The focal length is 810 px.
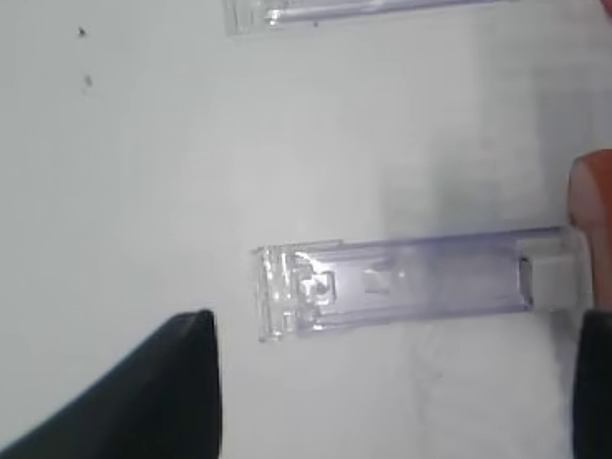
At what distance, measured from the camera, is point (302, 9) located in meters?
0.330

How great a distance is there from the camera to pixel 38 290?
359 millimetres

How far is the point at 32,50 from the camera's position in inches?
13.75

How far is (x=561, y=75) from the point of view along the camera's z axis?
0.316 m

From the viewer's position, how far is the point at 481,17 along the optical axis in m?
0.319

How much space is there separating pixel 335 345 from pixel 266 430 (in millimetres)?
46

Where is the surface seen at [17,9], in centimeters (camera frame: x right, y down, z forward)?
(-12.0, -9.2, 34.9)

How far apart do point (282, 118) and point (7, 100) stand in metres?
0.116

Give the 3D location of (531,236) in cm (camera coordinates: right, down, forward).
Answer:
(9.1, 0.3, 32.4)

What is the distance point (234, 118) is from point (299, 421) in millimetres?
129

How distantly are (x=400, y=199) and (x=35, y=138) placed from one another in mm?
155

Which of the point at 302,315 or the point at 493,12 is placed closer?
the point at 493,12

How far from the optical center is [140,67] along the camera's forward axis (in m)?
0.343

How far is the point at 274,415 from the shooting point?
350 mm

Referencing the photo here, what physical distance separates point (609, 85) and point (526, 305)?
0.096m

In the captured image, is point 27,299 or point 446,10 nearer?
point 446,10

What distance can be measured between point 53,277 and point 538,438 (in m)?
0.211

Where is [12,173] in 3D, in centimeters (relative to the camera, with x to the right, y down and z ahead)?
(-12.2, -2.4, 35.6)

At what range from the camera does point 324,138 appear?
334mm

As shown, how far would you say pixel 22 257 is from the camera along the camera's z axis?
1.177ft

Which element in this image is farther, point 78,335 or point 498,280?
point 78,335
